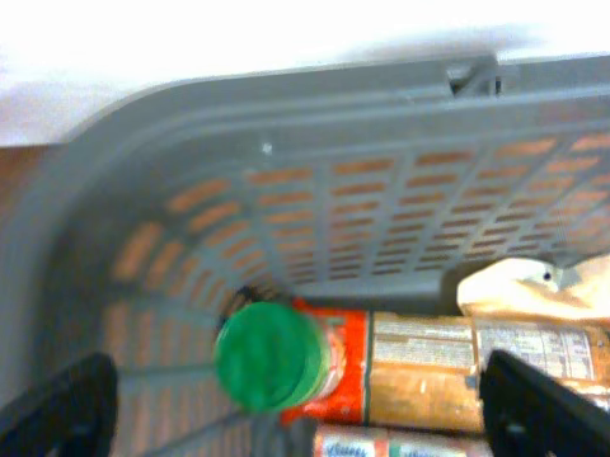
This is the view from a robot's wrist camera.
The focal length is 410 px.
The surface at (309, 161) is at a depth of 0.171 metres.
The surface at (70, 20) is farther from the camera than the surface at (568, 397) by 0.232 metres.
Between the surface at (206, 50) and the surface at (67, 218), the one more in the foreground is the surface at (67, 218).
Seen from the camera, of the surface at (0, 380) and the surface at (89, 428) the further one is the surface at (0, 380).
